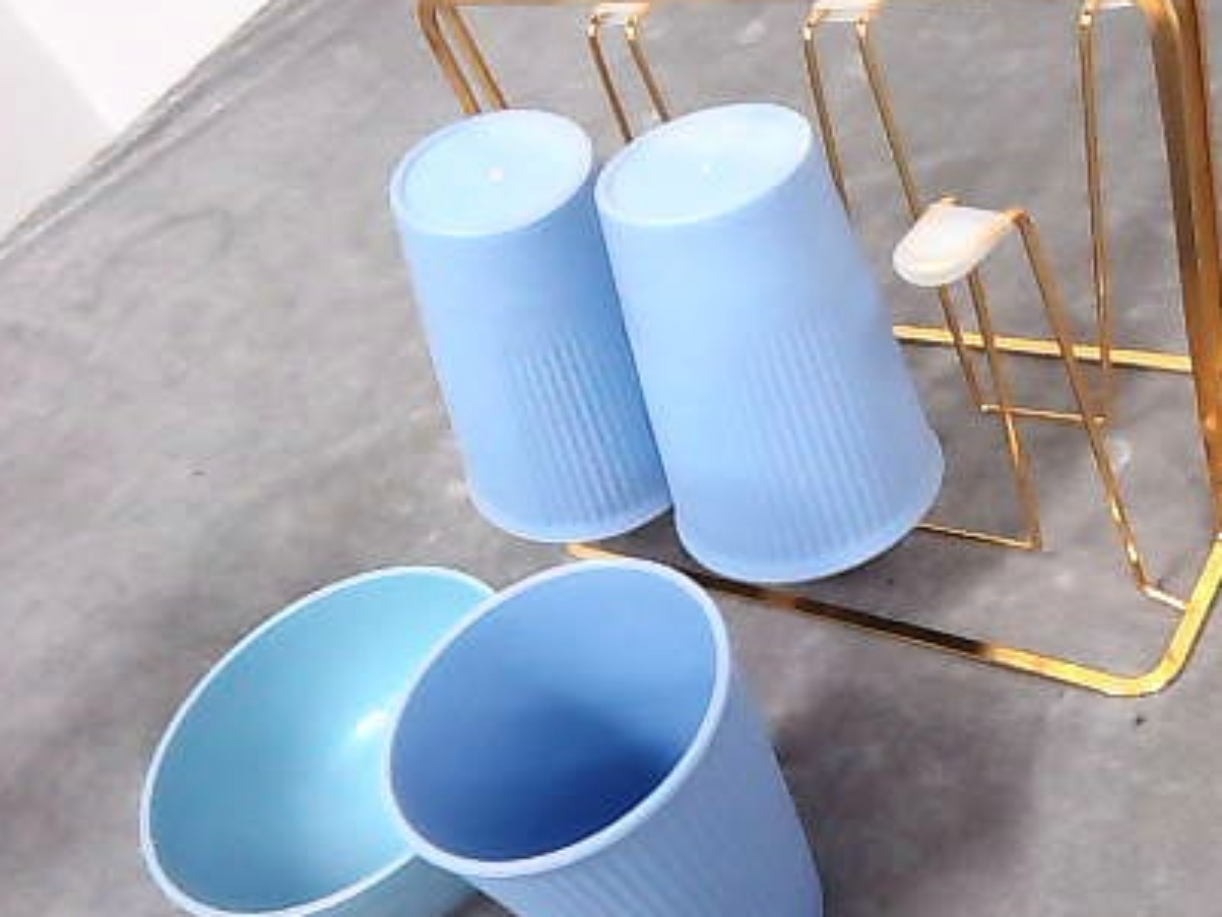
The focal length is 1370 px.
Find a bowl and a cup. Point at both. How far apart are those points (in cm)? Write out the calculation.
Bowl: pixel (269, 833), depth ≈ 42.1 cm
Cup: pixel (799, 449), depth ≈ 36.4 cm
Difference in the image plane ≈ 19.6 cm
Depth difference = 42.1 − 36.4 = 5.7 cm
Total distance = √(difference in the image plane² + depth difference²) = √(19.6² + 5.7²) = 20.4 cm
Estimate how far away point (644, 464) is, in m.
0.417
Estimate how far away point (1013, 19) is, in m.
0.612
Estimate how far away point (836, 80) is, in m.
0.629
